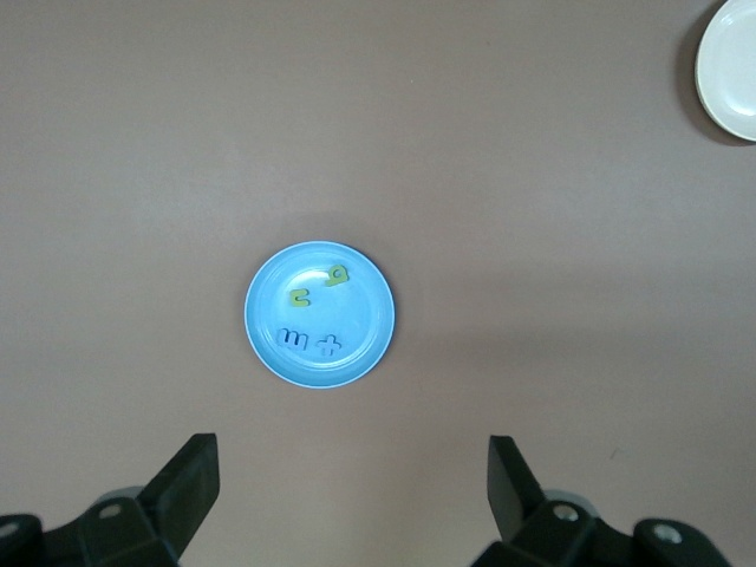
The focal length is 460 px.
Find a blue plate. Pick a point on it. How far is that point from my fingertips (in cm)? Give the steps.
Where the fingertips would meet: pixel (353, 461), depth ≈ 16.4 cm
Blue plate: pixel (319, 307), depth ≈ 62.7 cm
Forward = object depth - fingertip depth = 62.7 - 16.4 = 46.3 cm
Right of the fingertips ≈ -7.5 cm
Down from the fingertips ≈ -3.6 cm
Total distance = √(forward² + right² + down²) = √(46.3² + (-7.5)² + (-3.6)²) = 47.0 cm
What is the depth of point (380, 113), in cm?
60.5
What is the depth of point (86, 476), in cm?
65.2
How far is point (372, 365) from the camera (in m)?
0.61
